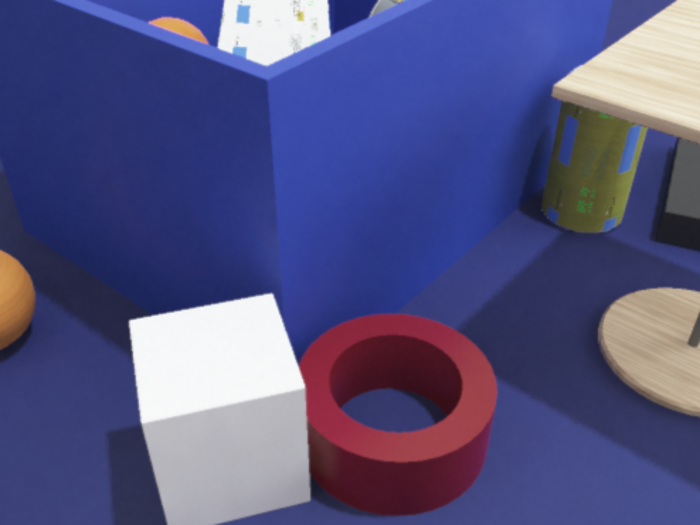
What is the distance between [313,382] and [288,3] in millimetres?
239

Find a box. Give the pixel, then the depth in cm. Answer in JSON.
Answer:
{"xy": [221, 412], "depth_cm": 36.4}

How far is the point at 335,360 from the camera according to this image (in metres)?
0.450

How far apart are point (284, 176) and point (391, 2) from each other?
0.311 meters

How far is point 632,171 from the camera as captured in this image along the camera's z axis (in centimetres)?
60.4

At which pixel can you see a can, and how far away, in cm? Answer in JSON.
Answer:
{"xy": [590, 169], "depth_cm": 59.2}

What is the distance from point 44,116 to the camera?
509 millimetres

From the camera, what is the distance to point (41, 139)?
1.734 feet

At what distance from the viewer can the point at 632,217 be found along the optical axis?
0.651 metres

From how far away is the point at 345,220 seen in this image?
450 millimetres

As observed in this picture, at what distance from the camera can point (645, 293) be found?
561mm

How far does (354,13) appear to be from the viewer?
80.5 cm

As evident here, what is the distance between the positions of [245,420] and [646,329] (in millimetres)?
301

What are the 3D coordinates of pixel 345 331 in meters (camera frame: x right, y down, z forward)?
(-0.003, 0.043, 0.469)

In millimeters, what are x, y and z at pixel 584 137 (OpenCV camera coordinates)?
(175, -93, 581)

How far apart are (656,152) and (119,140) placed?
20.09 inches
